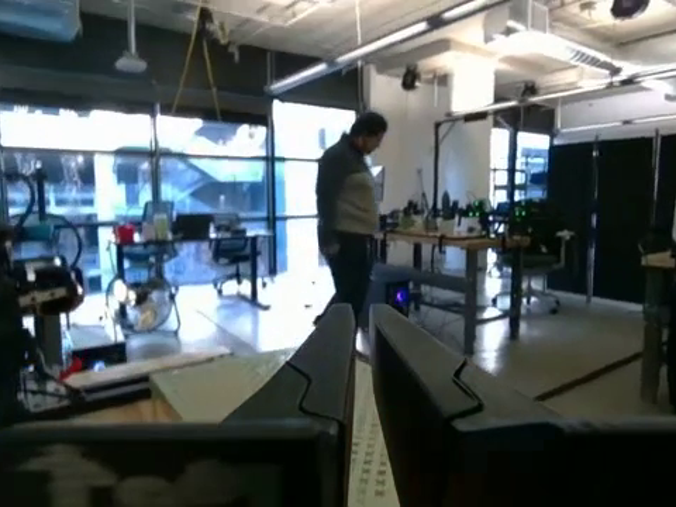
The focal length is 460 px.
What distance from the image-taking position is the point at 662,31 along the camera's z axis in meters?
4.68

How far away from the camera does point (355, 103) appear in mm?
5725

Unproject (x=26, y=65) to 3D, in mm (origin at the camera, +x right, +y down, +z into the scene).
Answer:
(-2815, -1697, 4020)

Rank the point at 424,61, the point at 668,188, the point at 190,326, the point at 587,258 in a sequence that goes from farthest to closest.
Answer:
the point at 424,61, the point at 587,258, the point at 668,188, the point at 190,326

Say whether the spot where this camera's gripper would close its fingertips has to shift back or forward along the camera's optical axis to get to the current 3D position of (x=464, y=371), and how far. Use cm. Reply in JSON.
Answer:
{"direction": "back", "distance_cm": 3.7}

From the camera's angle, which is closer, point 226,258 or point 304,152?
point 226,258

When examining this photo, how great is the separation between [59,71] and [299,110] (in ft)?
8.11

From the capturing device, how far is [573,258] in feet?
15.94

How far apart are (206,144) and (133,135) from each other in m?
0.74

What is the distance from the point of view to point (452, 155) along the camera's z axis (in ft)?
18.41

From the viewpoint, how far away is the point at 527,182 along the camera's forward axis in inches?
209.98

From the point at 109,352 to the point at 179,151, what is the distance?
316.1 centimetres

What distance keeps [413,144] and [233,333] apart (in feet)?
10.79

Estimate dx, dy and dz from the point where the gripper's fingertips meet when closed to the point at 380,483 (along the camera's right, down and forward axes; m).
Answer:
(0.021, 0.138, 0.201)

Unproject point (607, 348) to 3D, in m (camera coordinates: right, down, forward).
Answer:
(2.188, 0.772, 3.752)

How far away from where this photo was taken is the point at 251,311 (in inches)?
174.52

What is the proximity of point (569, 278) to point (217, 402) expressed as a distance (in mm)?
5135

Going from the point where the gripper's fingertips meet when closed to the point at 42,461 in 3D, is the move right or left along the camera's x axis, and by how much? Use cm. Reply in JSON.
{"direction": "left", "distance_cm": 3.0}

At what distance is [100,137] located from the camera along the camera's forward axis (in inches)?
173.80

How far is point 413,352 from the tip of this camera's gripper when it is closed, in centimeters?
3.0

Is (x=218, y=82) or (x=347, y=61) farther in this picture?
(x=218, y=82)

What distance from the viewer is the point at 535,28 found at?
3.98m

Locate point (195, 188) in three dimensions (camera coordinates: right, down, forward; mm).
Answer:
(-1542, -706, 4901)

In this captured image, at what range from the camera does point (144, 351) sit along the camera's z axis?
3.33 m

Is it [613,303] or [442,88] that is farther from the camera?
[442,88]

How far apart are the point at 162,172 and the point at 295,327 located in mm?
2217

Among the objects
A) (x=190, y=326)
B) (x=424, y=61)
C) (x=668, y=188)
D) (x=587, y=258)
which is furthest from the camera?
(x=424, y=61)
